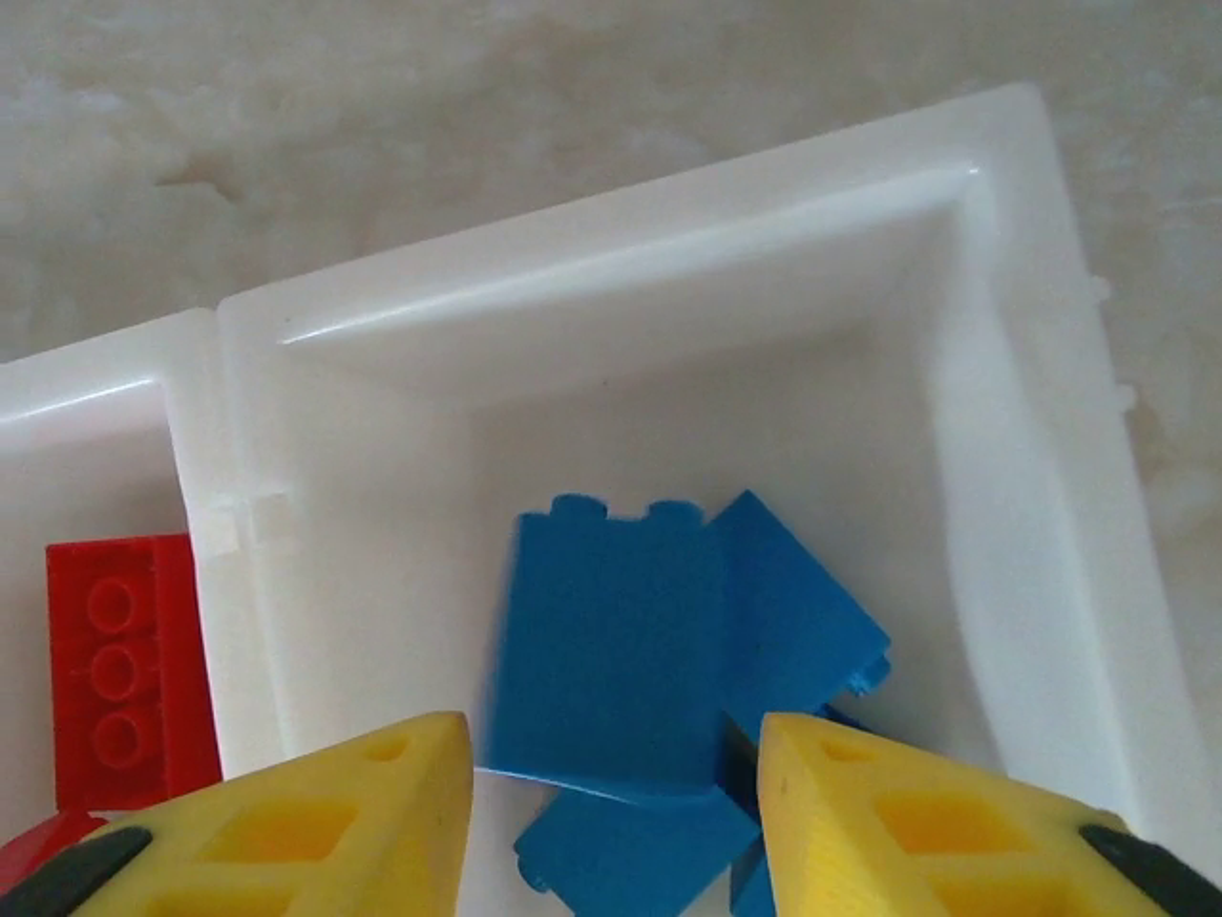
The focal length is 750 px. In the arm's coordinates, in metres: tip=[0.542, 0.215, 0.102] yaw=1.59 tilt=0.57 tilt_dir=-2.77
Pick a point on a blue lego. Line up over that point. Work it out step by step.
Blue lego: pixel (604, 702)
Spot straight below the gripper: (662, 684)
Offset right in the image ≈ -0.009 m
Offset up in the image ≈ -0.003 m
Image right, in the arm's axes = (cos(yaw), sin(yaw)) = (cos(1.59), sin(1.59)) = (-0.019, 1.000)
Image up, in the arm's axes = (-sin(yaw), cos(yaw)) = (-1.000, -0.019)
Move = offset right · image right + offset up · image up = -0.009 · (-0.019, 1.000) + (-0.003) · (-1.000, -0.019) = (0.003, -0.009) m
Target = tip + move = (0.542, 0.215) + (0.003, -0.009) = (0.545, 0.206) m
Distance to move = √(0.003² + (-0.009)²) = 0.009 m
Lined up before moving (within 0.02 m)? 0.009 < 0.02, so yes
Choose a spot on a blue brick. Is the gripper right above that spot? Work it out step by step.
Blue brick: pixel (613, 858)
Spot straight below the gripper: (662, 684)
Offset right in the image ≈ -0.012 m
Offset up in the image ≈ -0.036 m
Image right, in the arm's axes = (cos(yaw), sin(yaw)) = (cos(1.59), sin(1.59)) = (-0.019, 1.000)
Image up, in the arm's axes = (-sin(yaw), cos(yaw)) = (-1.000, -0.019)
Move = offset right · image right + offset up · image up = -0.012 · (-0.019, 1.000) + (-0.036) · (-1.000, -0.019) = (0.036, -0.011) m
Target = tip + move = (0.542, 0.215) + (0.036, -0.011) = (0.578, 0.204) m
Distance to move = √(0.036² + (-0.011)²) = 0.038 m
Lined up (within 0.02 m)? 0.038 ≥ 0.02, so no
